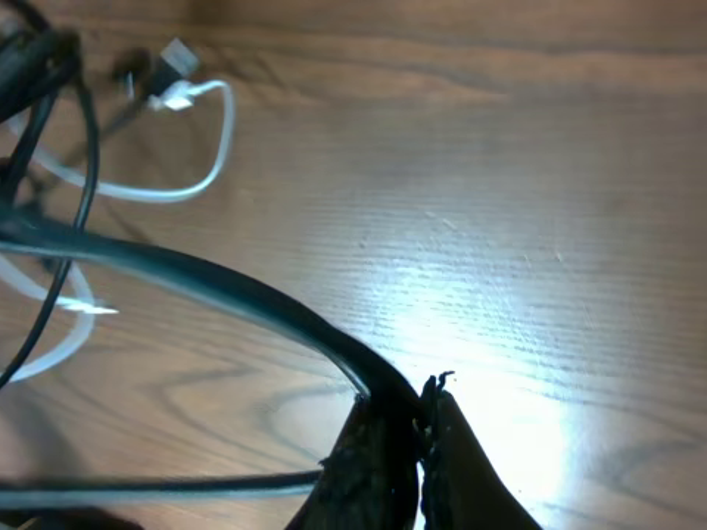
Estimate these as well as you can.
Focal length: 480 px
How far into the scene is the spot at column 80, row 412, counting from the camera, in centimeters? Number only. 44
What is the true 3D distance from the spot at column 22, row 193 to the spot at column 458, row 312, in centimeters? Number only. 34
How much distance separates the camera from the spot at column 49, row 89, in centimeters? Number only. 34
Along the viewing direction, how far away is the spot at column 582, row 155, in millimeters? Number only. 227
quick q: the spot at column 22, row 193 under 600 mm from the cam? Yes.
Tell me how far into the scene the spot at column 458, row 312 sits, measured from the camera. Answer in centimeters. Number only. 28
